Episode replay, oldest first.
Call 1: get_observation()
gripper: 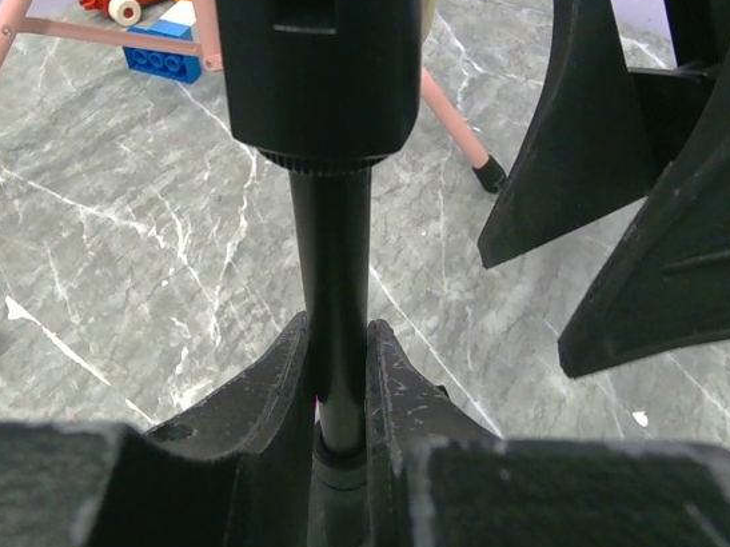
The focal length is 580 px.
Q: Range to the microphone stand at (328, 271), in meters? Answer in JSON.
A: {"value_m": 0.101}
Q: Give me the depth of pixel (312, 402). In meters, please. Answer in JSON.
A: {"value_m": 0.119}
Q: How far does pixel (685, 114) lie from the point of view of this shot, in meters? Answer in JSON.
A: {"value_m": 0.195}
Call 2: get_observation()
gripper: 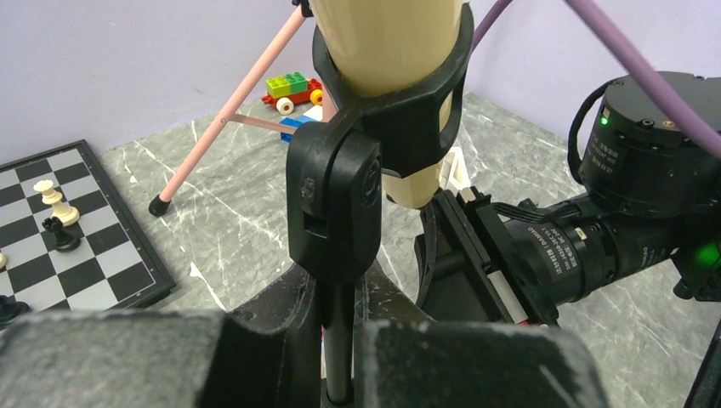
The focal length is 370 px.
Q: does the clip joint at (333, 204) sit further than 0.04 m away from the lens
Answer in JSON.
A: {"value": true}
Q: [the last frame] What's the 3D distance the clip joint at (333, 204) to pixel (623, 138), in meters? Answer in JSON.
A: {"value_m": 0.160}
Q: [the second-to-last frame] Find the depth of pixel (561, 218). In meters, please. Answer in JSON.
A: {"value_m": 0.230}
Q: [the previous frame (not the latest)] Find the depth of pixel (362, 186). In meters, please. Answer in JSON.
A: {"value_m": 0.087}
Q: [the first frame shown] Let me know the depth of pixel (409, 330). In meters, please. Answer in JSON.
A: {"value_m": 0.364}
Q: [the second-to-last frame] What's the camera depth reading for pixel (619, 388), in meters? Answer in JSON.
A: {"value_m": 0.345}
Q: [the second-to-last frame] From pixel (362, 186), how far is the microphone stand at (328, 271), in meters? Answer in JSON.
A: {"value_m": 0.020}
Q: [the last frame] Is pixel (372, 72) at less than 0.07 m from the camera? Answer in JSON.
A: {"value": false}
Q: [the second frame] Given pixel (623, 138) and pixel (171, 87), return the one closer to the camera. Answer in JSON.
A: {"value": "pixel (623, 138)"}
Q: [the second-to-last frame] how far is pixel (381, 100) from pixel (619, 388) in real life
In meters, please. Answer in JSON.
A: {"value_m": 0.324}
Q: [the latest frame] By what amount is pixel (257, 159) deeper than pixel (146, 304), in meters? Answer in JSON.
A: {"value_m": 0.184}
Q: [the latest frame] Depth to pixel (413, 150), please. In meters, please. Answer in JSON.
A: {"value_m": 0.118}
